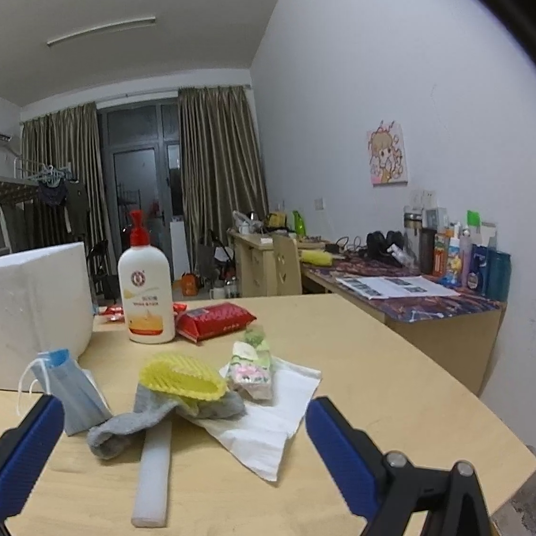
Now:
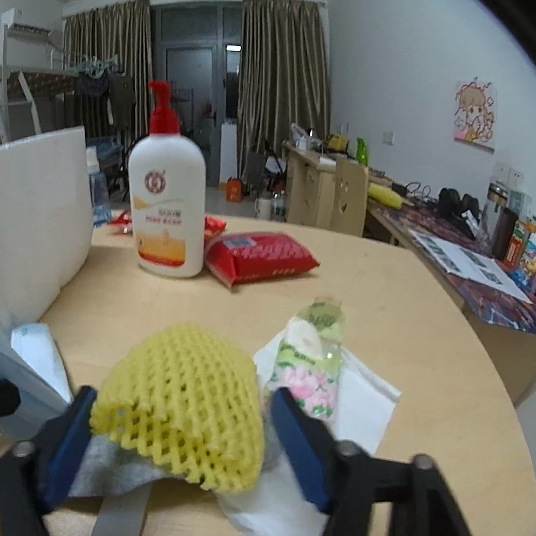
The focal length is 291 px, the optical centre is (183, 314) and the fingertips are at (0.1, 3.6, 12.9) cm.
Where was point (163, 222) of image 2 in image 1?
[146, 304]
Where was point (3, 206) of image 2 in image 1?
[48, 294]
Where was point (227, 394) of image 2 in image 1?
[204, 366]
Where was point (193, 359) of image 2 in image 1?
[184, 356]
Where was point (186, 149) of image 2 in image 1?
[156, 254]
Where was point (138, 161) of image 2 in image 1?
[126, 265]
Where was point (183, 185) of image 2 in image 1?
[157, 278]
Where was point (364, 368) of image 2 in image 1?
[292, 365]
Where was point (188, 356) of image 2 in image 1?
[181, 356]
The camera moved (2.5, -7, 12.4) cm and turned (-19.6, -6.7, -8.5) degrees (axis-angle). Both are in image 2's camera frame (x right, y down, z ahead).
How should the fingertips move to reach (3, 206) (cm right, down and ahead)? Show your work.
Same point in image 1: (48, 294)
Lens distortion: too large to triangulate
Depth by eye ≈ 17.5 cm
Right of the camera ≈ -13.4 cm
Down from the camera ≈ -8.0 cm
From the fingertips = (right, down, depth) - fingertips = (-13.4, -8.0, 17.5) - (0.1, 3.6, 12.9) = (-13.5, -11.6, 4.6) cm
Between the fingers? no
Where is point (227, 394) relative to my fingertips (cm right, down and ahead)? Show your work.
Same point in image 1: (204, 366)
Lens distortion: small
With the camera's turn undone = (204, 366) rotated by (19.6, 6.7, 8.5) degrees = (238, 271)
Parallax in y = 271 - 394 = -123 px
Pixels from centre = 271 - 314 = -43 px
Depth = (focal length * move down - pixels from centre * move ahead) / parallax = (291 * (-7) - (-43) * 12.4) / (-123) = (-2037 - (-533.2)) / (-123) = -1503.8 / (-123) = 12.2 cm
Right of the camera = (x - centre x) * depth / focal length = (227 - 183) * 12.2 / 291 = 1.8 cm
Down from the camera = (y - centre y) * depth / focal length = (394 - 314) * 12.2 / 291 = 3.4 cm
From the fingertips = (right, down, depth) - fingertips = (1.8, 3.4, 12.2) - (0.1, 3.6, 12.9) = (1.7, -0.2, -0.7) cm
Between the fingers? yes
